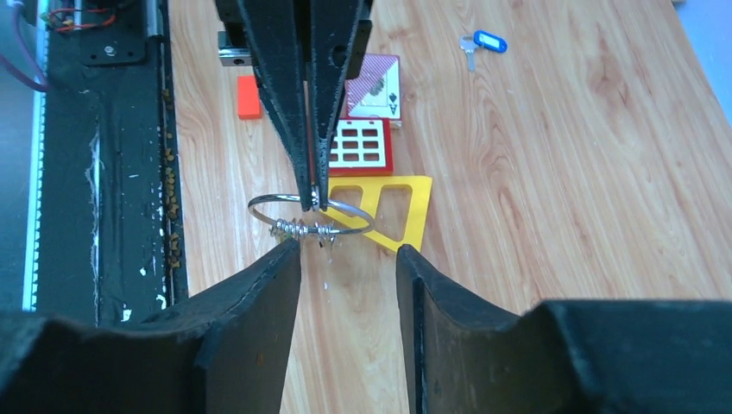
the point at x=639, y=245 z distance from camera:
43.6 centimeters
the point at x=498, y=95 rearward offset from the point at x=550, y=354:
43.6 centimeters
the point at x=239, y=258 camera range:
38.5 centimeters
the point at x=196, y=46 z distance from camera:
44.7 centimeters
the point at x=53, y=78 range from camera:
41.4 centimeters
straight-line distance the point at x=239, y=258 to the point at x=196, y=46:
26.7 centimeters
